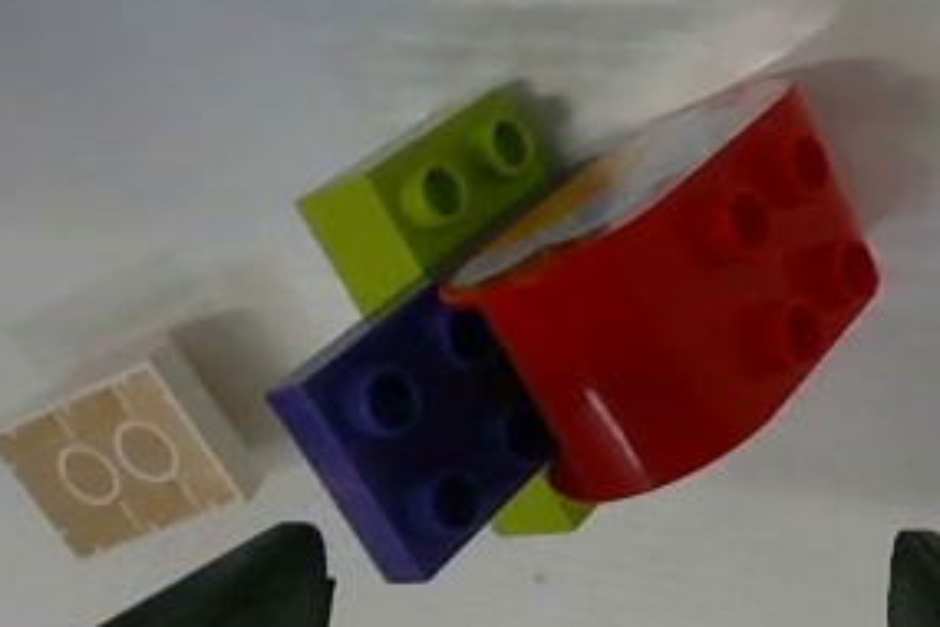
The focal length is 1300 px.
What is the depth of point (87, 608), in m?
0.29
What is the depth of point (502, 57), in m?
0.20
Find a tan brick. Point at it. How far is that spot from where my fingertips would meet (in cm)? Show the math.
Where the fingertips would meet: pixel (601, 556), depth: about 14.9 cm
Tan brick: pixel (120, 453), depth: about 23.9 cm
Forward = object depth - fingertip depth = 23.9 - 14.9 = 9.0 cm
Right of the fingertips: about -9.3 cm
Down from the fingertips: about -0.7 cm
Total distance = sqrt(forward^2 + right^2 + down^2) = sqrt(9.0^2 + (-9.3)^2 + (-0.7)^2) = 13.0 cm
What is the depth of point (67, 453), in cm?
24.3
